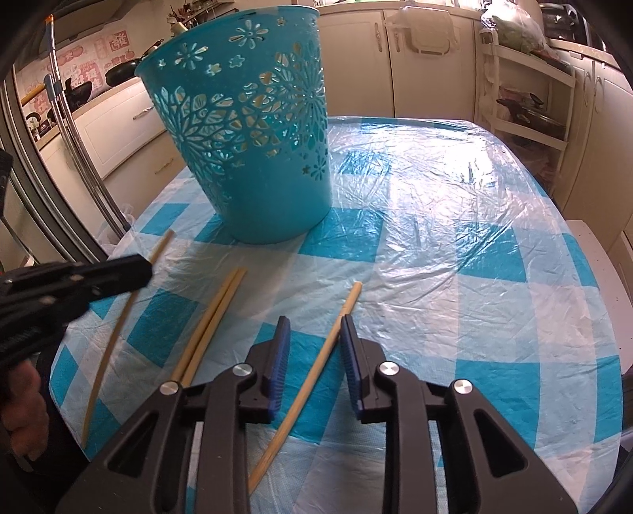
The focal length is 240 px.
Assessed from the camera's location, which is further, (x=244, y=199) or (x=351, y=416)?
(x=244, y=199)

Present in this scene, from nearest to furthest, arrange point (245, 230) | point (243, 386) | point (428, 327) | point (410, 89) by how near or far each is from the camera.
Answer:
1. point (243, 386)
2. point (428, 327)
3. point (245, 230)
4. point (410, 89)

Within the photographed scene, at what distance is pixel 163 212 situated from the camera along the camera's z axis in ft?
0.862

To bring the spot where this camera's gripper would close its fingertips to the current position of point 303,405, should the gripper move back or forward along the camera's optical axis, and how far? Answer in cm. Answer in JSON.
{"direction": "back", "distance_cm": 2.5}

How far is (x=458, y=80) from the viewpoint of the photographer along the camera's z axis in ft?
2.115

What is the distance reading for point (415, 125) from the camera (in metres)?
0.289

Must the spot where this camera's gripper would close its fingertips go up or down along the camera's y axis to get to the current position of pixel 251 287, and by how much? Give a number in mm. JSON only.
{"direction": "up", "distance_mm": 21}

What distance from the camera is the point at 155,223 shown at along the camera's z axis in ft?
0.821

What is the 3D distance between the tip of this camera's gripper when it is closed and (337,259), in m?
0.054

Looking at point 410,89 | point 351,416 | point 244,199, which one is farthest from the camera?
point 410,89

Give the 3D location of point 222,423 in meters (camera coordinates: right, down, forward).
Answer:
(-0.026, 0.044, 0.054)

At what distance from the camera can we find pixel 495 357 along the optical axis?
96 millimetres

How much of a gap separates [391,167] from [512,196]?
0.131 metres

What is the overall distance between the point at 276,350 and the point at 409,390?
0.173 feet

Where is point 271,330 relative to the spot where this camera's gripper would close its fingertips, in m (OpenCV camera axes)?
(-0.027, 0.001, 0.007)

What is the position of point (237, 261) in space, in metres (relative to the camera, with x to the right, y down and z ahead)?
(-0.060, -0.003, 0.179)

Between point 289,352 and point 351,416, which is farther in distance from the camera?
point 289,352

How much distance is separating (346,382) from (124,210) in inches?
41.51

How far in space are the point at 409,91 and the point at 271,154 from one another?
1.029 meters

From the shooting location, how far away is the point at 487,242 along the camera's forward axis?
0.476ft

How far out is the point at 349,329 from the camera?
10.7 centimetres

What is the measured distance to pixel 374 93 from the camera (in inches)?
33.52

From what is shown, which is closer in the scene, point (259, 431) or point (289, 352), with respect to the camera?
point (259, 431)

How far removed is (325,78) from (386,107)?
1.016 ft

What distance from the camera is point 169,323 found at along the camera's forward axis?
0.151m

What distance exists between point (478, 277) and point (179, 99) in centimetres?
20.5

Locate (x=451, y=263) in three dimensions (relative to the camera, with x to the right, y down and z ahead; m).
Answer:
(0.089, -0.001, 0.142)
